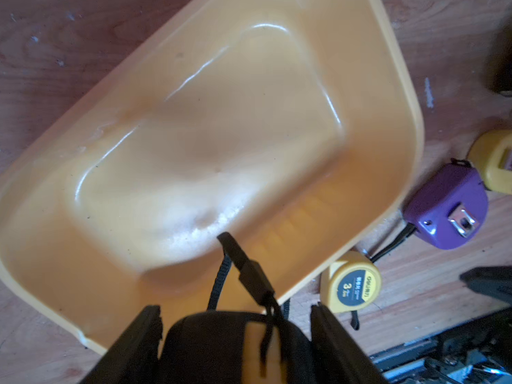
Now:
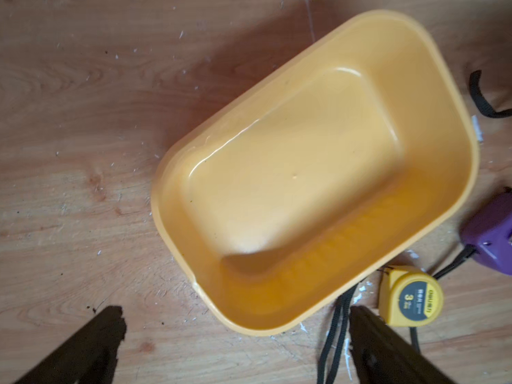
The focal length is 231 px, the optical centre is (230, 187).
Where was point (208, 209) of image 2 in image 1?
[114, 223]
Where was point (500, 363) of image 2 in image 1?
[429, 318]
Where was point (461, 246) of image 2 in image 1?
[402, 223]
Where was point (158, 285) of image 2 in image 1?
hidden
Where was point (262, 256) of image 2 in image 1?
[190, 265]
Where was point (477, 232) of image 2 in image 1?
[419, 210]
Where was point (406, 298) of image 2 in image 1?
[344, 287]
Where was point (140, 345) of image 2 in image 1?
[65, 372]
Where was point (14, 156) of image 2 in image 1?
out of view
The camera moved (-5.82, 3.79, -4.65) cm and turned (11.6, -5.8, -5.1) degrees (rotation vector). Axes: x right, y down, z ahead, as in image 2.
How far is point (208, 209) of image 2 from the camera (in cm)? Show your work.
Same point in image 1: (114, 223)
Lens distortion: small
Corrected for the turn = (114, 223) rotated by (-11.6, 5.8, 5.1) degrees = (132, 261)
Parallax in x = 132 − 208 = -76 px
Pixels from centre = 132 − 230 = -98 px
Depth = (focal length × move right − pixels from centre × move ahead) ÷ parallax = (231 × (-5.82) − (-98) × (-4.65)) ÷ (-76) = (-1344.42 − 455.7) ÷ (-76) = -1800.12 ÷ (-76) = 23.7 cm
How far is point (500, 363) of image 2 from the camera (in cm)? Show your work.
Same point in image 1: (429, 318)
Lens distortion: small, but non-square pixels can throw off triangulation
Estimated depth ≈ 28.1 cm
